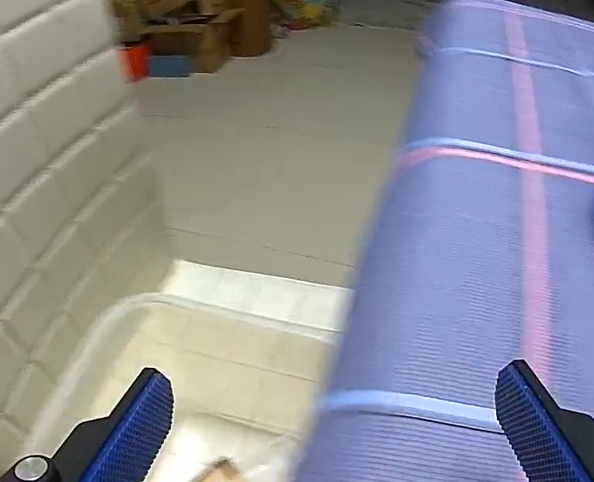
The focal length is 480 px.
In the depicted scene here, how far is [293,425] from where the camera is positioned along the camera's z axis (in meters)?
0.441

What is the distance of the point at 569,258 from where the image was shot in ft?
0.659

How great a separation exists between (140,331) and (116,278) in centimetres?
13.5

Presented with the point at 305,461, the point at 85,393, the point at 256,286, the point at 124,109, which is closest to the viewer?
the point at 305,461

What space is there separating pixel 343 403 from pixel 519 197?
0.477 feet

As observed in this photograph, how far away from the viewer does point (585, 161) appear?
0.256m

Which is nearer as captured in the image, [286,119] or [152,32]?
[286,119]

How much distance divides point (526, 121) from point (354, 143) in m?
1.352

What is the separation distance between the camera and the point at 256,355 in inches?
15.98

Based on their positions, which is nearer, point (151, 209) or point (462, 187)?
point (462, 187)

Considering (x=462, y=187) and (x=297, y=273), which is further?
(x=297, y=273)

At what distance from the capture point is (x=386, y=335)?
0.611 ft

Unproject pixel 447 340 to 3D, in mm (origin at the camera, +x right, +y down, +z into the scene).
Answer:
(58, 39, 177)

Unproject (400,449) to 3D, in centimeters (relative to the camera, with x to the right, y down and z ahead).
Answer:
(3.4, 7.1, 14.8)

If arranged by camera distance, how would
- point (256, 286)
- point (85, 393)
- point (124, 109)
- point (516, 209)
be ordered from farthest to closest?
point (256, 286) > point (124, 109) > point (85, 393) > point (516, 209)

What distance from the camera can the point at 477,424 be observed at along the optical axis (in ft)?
0.492

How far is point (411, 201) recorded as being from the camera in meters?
0.247

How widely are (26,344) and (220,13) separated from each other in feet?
6.483

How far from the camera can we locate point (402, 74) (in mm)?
2001

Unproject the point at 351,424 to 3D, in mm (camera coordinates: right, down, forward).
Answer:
(19, 67, 163)

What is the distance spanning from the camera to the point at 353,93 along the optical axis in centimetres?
188.4

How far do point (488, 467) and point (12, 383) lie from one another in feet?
1.300

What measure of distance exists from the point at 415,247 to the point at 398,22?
267.4 centimetres
